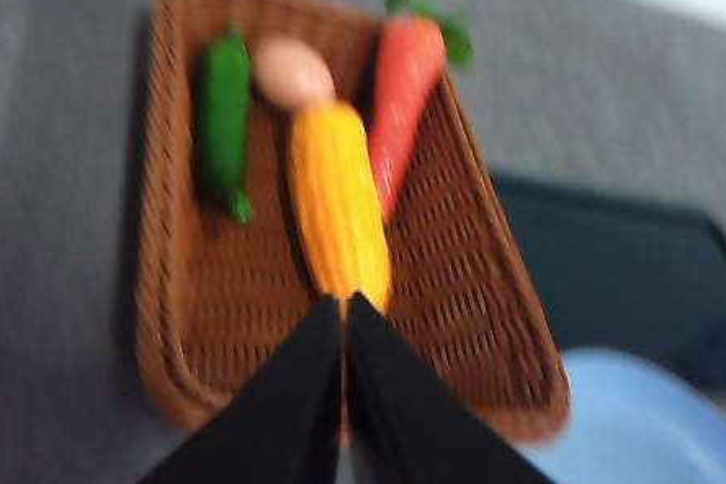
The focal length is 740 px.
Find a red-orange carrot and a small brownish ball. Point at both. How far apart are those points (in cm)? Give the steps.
Red-orange carrot: pixel (399, 107), depth: about 45.2 cm
Small brownish ball: pixel (291, 69), depth: about 44.7 cm
Offset in the image plane: about 6.9 cm
Depth offset = 45.2 - 44.7 = 0.5 cm
Total distance = sqrt(offset in the image plane^2 + depth offset^2) = sqrt(6.9^2 + 0.5^2) = 6.9 cm
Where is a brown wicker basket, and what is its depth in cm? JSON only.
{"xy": [200, 355], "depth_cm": 33.4}
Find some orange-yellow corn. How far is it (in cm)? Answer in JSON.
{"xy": [339, 201], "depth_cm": 37.5}
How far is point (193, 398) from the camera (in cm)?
26.2
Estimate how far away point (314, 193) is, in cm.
38.1
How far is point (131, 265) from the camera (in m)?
0.36
